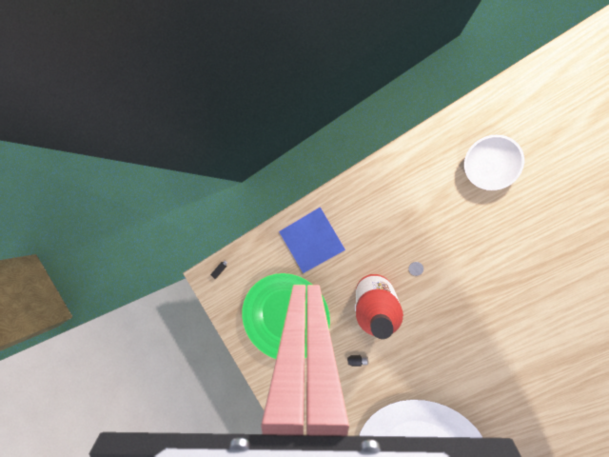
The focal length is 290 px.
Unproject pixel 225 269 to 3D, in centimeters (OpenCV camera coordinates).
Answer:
(-16.1, 8.5, 58.6)

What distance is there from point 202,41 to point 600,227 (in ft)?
2.326

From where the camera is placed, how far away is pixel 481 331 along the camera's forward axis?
20.04 inches

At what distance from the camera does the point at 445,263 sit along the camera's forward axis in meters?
0.510

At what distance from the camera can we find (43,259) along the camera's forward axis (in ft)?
5.094

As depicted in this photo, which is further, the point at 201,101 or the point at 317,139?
the point at 317,139

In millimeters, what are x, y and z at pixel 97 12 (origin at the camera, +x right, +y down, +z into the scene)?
(-244, -254, 337)

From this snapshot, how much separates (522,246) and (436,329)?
0.675 feet

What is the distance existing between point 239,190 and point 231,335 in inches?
33.03

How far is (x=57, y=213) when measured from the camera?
1.510 metres

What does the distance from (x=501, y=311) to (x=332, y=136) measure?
3.054ft

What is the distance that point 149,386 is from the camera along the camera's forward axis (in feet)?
1.996

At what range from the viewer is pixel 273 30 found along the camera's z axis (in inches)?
20.68

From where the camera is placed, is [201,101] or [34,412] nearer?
[34,412]

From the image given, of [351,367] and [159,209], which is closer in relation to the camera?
[351,367]

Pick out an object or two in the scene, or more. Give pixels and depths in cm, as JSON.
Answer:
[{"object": "bottle", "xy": [378, 307], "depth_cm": 40.6}, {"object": "tile", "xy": [311, 240], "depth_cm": 54.6}, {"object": "plug", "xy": [358, 360], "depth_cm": 53.5}, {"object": "bowl", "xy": [494, 162], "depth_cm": 47.8}, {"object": "plate", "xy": [272, 310], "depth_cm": 57.1}, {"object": "coin", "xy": [416, 268], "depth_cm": 51.7}]

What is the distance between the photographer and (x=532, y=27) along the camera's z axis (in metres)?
1.062

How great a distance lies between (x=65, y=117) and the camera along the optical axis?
1.468ft
